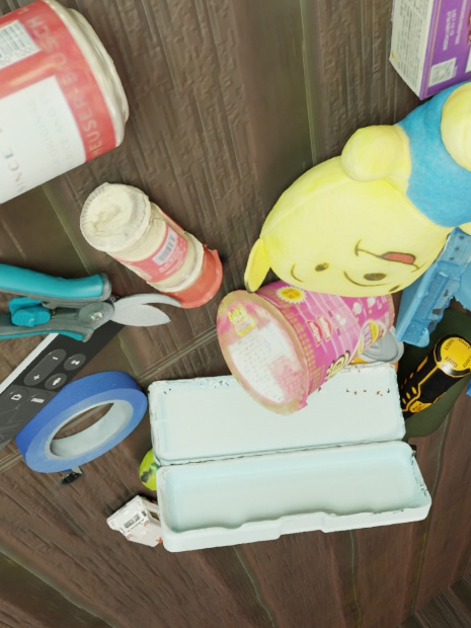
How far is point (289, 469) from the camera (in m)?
0.67
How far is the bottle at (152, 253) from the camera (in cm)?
54.2
